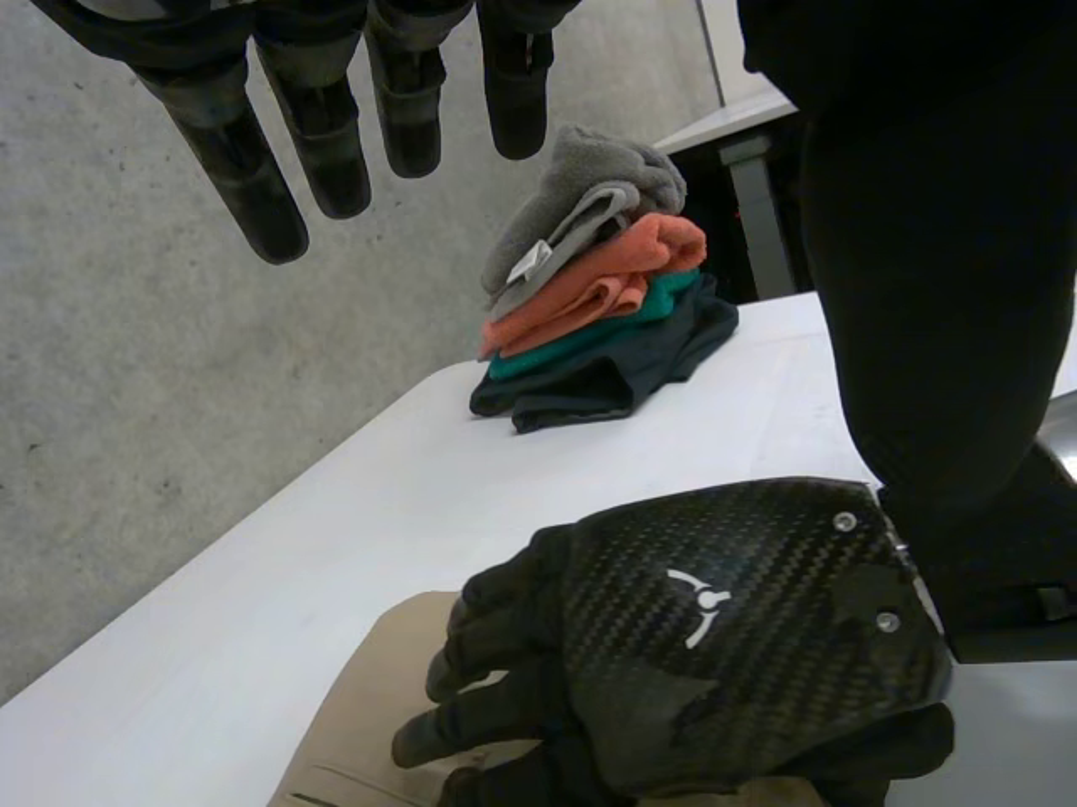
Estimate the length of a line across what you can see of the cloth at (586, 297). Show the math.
True size ≈ 23.0 cm
Endpoints: (500, 351), (697, 228)
Apparent size = sqrt((697 - 500)^2 + (351 - 228)^2) = 232 px
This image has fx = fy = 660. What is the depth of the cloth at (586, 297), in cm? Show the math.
Depth = focal length * true size / apparent size = 660 * 23.0 / 232 = 65.4 cm
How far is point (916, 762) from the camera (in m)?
0.158
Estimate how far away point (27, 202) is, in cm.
57.6
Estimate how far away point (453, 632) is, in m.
0.222
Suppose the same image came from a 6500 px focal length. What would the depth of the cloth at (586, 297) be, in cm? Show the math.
Depth = focal length * true size / apparent size = 6500 * 23.0 / 232 = 644.4 cm
